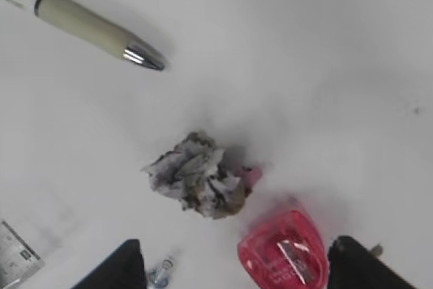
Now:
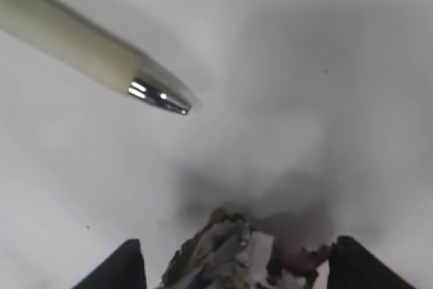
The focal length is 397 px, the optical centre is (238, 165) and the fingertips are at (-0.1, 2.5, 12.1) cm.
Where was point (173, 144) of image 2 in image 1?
[155, 91]
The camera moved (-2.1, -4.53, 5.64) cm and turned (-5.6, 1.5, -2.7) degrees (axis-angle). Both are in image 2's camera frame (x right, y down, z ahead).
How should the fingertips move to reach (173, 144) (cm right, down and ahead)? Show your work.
Match in image 1: (155, 91)
Lens distortion: small
Without the rotation = (155, 91) rotated by (5.6, -1.5, 2.7) degrees = (147, 45)
Disparity in y = 45 - 144 = -99 px
Pixels from centre = 45 - 165 = -120 px
Depth = (focal length * move down - pixels from centre * move ahead) / disparity = (397 * (-4.53) - (-120) * 5.64) / (-99) = (-1798.41 - (-676.8)) / (-99) = -1121.61 / (-99) = 11.3 cm
Right of the camera = (x - centre x) * depth / focal length = (173 - 238) * 11.3 / 397 = -1.9 cm
Down from the camera = (y - centre y) * depth / focal length = (144 - 165) * 11.3 / 397 = -0.6 cm
Offset = (right, down, depth) - fingertips = (-1.9, -0.6, 11.3) - (-0.1, 2.5, 12.1) = (-1.8, -3.1, -0.8) cm
Would closing now pinch that exact spot? no
